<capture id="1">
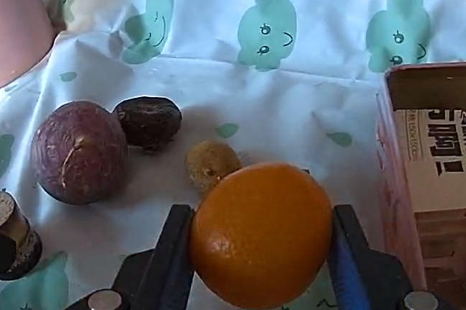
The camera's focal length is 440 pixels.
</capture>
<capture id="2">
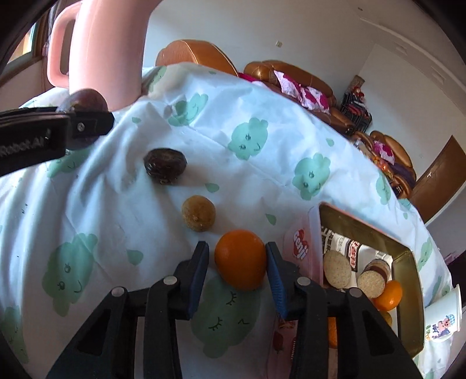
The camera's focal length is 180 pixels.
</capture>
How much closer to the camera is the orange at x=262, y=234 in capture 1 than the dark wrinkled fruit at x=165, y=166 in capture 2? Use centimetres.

3.6 centimeters.

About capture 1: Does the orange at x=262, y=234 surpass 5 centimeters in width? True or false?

False.

